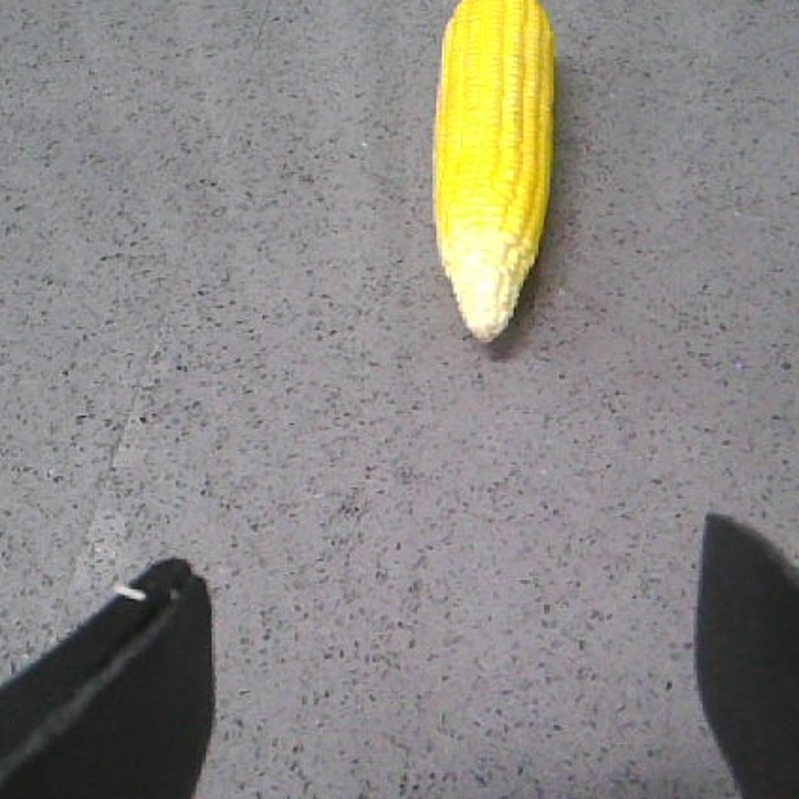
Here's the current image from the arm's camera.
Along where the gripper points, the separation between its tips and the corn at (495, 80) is 29.1 cm.
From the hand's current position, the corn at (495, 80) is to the right.
